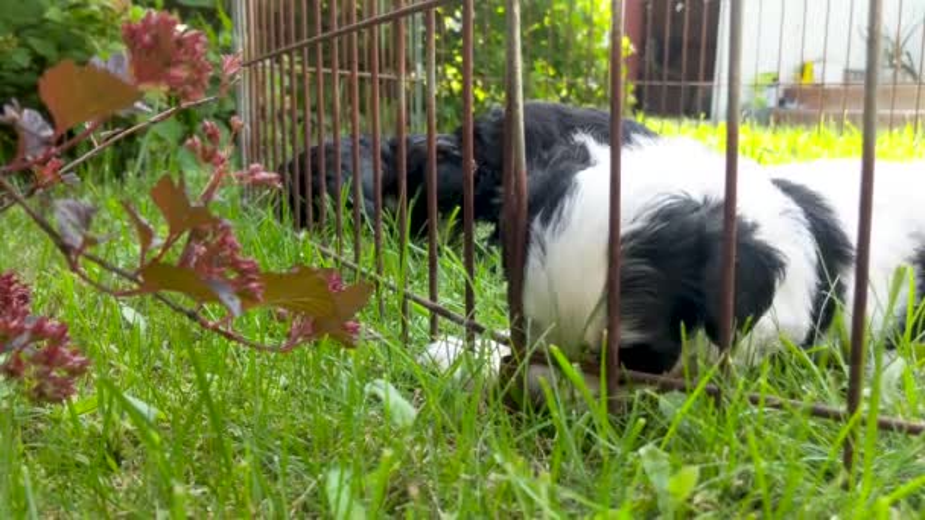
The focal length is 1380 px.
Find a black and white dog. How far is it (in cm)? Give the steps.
Position in the image: (692, 239)
Edge pixels: (432, 344), (921, 239)
Span in the image = √((921 - 432)² + (344 - 239)²) = 500 px
Actual span ≈ 34.2 cm
Depth = focal length · actual span / span in the image = 1380 · 34.2 / 500 = 94.4 cm
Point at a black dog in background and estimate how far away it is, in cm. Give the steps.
Position in the image: (451, 161)
Edge pixels: (289, 198), (642, 125)
Span in the image = √((642 - 289)² + (198 - 125)²) = 360 px
Actual span ≈ 44.4 cm
Depth = focal length · actual span / span in the image = 1380 · 44.4 / 360 = 170.2 cm
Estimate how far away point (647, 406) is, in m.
0.85
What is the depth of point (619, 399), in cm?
86.3
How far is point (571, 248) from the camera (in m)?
0.91
